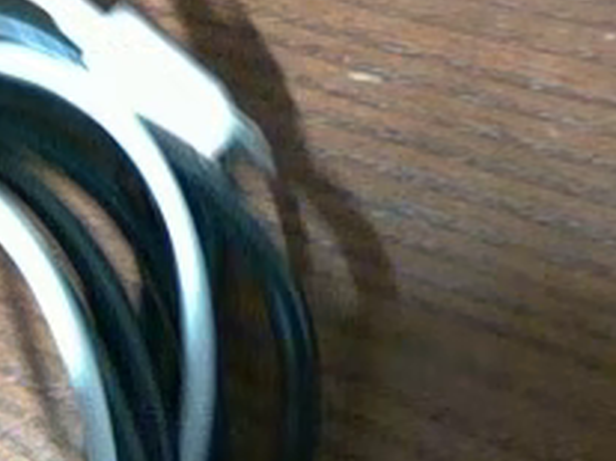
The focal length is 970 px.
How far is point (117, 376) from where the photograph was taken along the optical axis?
0.396 feet

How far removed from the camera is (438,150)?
119 mm

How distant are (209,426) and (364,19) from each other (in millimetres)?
55

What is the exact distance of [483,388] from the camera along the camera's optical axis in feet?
0.373

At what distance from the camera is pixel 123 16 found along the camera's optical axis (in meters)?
0.133

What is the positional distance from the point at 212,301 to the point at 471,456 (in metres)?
0.036

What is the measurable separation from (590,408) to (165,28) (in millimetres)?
73

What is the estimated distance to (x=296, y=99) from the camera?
0.412ft

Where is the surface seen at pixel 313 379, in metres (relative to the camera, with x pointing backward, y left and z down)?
(-0.119, 0.000, 0.018)

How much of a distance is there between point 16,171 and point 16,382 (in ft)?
0.097

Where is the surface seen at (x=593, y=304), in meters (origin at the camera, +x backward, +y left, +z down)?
(-0.112, -0.031, 0.008)

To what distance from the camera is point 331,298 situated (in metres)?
0.120

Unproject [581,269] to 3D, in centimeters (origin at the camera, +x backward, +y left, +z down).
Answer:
(-11.3, -3.0, 0.4)

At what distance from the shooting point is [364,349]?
11.8 cm

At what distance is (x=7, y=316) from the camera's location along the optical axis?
13.3 cm

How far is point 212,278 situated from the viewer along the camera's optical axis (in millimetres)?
122

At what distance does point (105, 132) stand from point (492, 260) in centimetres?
5.3
